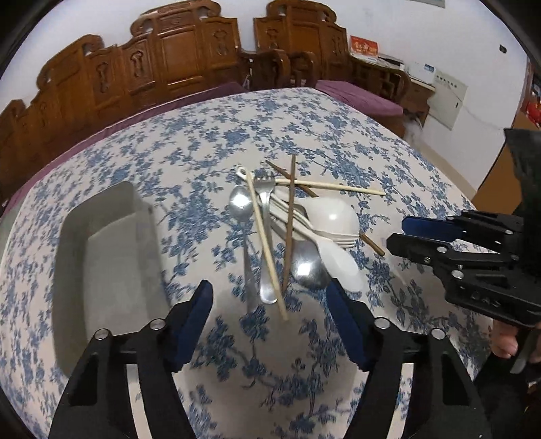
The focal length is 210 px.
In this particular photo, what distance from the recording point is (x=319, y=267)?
0.639 ft

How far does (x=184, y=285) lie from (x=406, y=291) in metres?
0.228

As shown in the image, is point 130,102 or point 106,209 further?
point 130,102

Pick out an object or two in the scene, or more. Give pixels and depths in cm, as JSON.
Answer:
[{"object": "grey tray", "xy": [101, 256], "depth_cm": 19.6}, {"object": "large metal spoon", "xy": [309, 267], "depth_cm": 19.6}, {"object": "metal fork", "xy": [265, 215], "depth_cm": 23.6}]

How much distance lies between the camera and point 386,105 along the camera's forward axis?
0.829 meters

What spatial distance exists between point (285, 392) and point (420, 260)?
144 millimetres

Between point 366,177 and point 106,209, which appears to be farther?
point 366,177

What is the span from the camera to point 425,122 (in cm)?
119.1

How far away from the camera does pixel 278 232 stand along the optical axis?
0.734ft

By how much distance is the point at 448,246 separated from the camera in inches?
4.09

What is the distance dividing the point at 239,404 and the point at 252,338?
61mm

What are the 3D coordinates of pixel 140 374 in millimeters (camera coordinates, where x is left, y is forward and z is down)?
(42, 45, 47)

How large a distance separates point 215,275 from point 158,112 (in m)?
0.977

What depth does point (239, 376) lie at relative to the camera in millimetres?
138

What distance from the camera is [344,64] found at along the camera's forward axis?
3.562ft

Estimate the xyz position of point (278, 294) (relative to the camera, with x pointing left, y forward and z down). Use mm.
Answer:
(-7, 175, 56)

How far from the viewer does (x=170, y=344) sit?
65 millimetres

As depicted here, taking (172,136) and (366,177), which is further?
(172,136)
